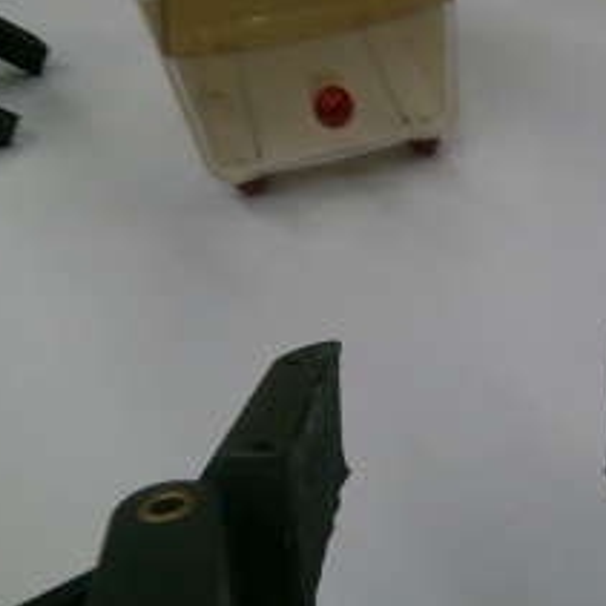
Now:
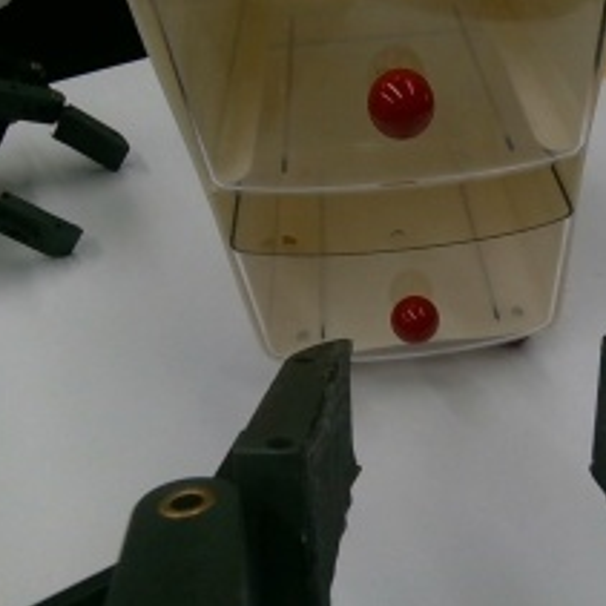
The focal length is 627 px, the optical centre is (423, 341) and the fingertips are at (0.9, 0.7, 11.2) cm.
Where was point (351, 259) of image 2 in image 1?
[265, 53]
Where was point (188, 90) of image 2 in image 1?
out of view
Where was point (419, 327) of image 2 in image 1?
[338, 111]
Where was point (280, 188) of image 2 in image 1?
out of view
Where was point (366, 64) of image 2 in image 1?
out of view
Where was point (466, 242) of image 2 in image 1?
[356, 31]
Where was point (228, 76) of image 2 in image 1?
out of view
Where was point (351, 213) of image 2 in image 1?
[258, 12]
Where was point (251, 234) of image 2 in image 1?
[182, 45]
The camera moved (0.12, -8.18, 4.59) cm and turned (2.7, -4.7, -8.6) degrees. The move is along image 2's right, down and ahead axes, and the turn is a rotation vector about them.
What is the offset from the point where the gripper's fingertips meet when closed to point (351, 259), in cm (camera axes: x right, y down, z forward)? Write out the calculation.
Match in image 1: (265, 53)
Lens distortion: small
With the camera's turn undone = (265, 53) rotated by (-2.7, 4.7, 8.6) degrees = (362, 76)
Shift in y = 76 - 259 = -183 px
Pixels from centre = 76 - 341 = -265 px
Depth = (focal length * move down - pixels from centre * move ahead) / shift = (627 * (-8.18) - (-265) * 4.59) / (-183) = (-5128.86 - (-1216.35)) / (-183) = -3912.51 / (-183) = 21.4 cm
Right of the camera = (x - centre x) * depth / focal length = (351 - 423) * 21.4 / 627 = -2.5 cm
Down from the camera = (y - centre y) * depth / focal length = (259 - 341) * 21.4 / 627 = -2.8 cm
Offset = (right, down, depth) - fingertips = (-2.5, -2.8, 21.4) - (0.9, 0.7, 11.2) = (-3.4, -3.5, 10.2) cm
Would closing now pinch that exact spot? no
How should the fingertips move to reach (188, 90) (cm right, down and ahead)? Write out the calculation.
Match in image 1: out of view, so can't triangulate
Depth by eye: about 16.9 cm
Right of the camera = (x - centre x) * depth / focal length = (188 - 423) * 16.9 / 627 = -6.3 cm
Down from the camera = (y - centre y) * depth / focal length = (90 - 341) * 16.9 / 627 = -6.8 cm
Offset = (right, down, depth) - fingertips = (-6.3, -6.8, 16.9) - (0.9, 0.7, 11.2) = (-7.2, -7.5, 5.7) cm
Would closing now pinch that exact spot? no
